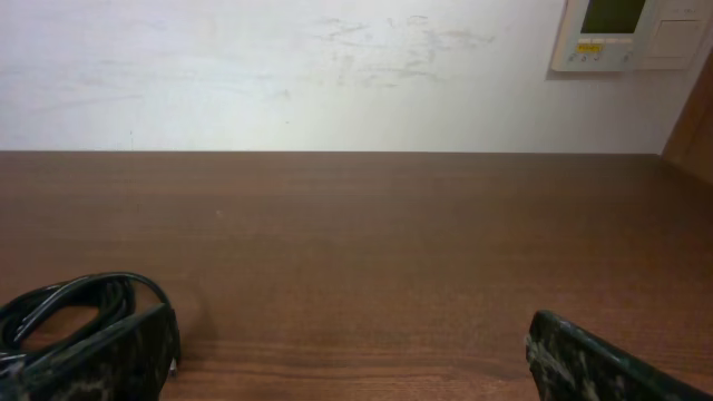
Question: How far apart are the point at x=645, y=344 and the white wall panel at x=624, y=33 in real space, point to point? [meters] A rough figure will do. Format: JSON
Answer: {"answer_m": 0.46}

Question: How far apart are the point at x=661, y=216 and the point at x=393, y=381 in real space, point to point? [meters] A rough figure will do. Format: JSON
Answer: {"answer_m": 0.44}

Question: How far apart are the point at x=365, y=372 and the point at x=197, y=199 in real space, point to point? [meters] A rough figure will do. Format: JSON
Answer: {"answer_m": 0.34}

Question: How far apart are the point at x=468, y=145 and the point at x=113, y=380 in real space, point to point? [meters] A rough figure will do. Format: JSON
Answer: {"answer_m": 0.63}

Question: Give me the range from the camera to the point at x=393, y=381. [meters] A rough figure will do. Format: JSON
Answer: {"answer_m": 0.26}

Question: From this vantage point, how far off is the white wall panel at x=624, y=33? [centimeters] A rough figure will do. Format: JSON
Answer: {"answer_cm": 53}

